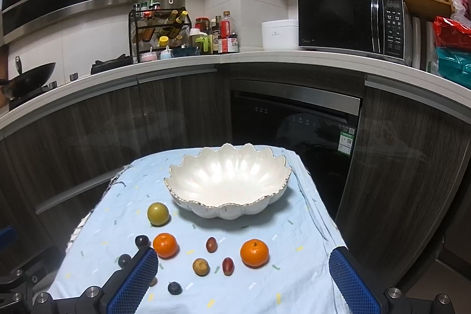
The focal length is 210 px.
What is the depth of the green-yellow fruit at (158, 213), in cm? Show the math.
Real size ≈ 4.9 cm
Endpoints: (158, 202), (158, 226)
Size in pixels = 226 − 202 = 24 px
Depth = focal length × real size ÷ size in pixels = 210 × 4.9 ÷ 24 = 42.9 cm
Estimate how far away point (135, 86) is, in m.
0.653
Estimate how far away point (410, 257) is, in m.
0.478
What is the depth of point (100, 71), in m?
0.668
